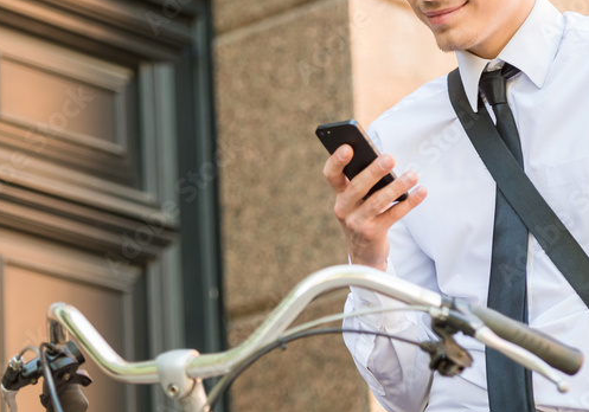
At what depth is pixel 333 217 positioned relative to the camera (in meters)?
5.16

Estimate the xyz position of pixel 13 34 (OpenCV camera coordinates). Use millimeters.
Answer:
(-946, -577, 5152)

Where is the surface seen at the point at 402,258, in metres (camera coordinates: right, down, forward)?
(0.22, 0.11, 3.18)

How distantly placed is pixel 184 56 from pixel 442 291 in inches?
111

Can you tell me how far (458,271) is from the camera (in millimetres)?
3036

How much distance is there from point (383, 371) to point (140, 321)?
2366mm

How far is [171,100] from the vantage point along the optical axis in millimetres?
5564

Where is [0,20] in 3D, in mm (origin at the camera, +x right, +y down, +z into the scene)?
(-978, -617, 5090)

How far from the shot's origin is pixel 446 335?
2.10 m

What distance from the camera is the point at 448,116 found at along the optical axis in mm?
3192

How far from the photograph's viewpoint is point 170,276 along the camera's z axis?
5.42 meters

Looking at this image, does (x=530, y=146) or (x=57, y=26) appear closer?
(x=530, y=146)

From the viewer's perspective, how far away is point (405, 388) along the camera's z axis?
3.07 metres

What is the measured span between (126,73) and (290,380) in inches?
49.9

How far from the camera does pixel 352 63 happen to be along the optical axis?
517cm

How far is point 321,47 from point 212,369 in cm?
326

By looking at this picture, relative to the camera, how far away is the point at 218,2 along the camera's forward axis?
569cm

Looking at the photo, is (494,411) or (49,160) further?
(49,160)

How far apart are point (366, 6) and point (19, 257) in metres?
1.47

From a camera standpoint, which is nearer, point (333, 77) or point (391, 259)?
point (391, 259)

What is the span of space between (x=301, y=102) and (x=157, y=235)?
0.69 m
